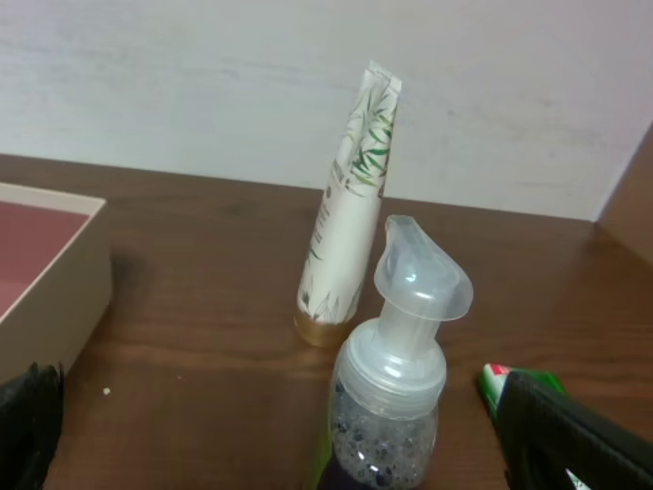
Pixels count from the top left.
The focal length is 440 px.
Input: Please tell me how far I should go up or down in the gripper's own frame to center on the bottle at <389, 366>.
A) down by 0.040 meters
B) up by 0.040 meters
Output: A
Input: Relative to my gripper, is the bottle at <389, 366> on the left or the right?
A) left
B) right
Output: B
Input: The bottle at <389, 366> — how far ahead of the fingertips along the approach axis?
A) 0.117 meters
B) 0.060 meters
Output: B
